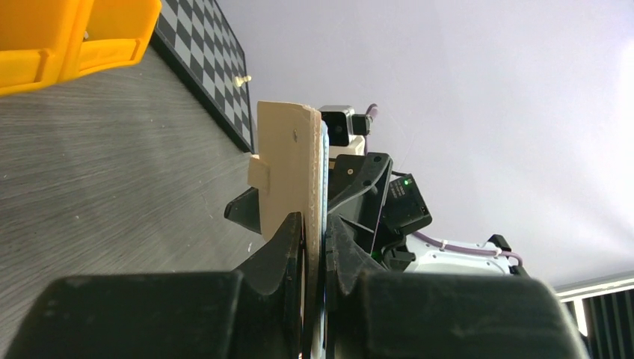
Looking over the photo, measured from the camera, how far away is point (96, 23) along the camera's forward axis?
301mm

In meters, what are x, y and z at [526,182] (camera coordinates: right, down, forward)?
(0.531, 0.006, 0.812)

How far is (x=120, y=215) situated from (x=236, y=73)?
1.574ft

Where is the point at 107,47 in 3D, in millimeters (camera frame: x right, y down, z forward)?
(-176, -111, 268)

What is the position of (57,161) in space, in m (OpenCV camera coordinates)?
(-0.198, -0.015, 0.244)

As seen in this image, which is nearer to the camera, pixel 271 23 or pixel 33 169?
pixel 33 169

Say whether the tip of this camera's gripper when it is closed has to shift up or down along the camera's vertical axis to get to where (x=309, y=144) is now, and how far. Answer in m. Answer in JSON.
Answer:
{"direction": "up", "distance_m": 0.032}

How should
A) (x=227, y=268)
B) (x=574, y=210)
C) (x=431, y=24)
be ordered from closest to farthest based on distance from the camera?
(x=227, y=268) → (x=431, y=24) → (x=574, y=210)

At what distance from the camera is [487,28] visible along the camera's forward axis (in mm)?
748

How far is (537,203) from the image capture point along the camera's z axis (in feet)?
2.688

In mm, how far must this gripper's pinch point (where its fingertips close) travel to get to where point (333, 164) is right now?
202

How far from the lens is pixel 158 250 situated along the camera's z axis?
0.329 m

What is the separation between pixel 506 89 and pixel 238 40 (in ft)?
2.168

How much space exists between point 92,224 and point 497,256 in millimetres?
517

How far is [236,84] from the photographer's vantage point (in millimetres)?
667

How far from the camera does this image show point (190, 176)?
1.412 ft

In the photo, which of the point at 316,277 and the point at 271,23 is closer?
the point at 316,277

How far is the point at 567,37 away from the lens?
74.0 cm

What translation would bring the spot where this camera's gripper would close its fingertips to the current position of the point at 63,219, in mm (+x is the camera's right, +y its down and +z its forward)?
(-184, 11, 86)

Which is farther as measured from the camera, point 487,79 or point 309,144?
point 487,79

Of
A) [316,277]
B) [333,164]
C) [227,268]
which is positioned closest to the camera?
[316,277]

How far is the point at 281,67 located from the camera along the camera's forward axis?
797 mm

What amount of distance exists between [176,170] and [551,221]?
89.6cm

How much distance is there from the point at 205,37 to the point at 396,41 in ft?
1.454

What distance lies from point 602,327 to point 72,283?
4.106 m

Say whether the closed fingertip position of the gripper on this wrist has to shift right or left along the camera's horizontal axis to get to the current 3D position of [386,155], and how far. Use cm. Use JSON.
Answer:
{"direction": "right", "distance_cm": 7.0}

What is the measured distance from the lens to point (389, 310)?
0.032 m
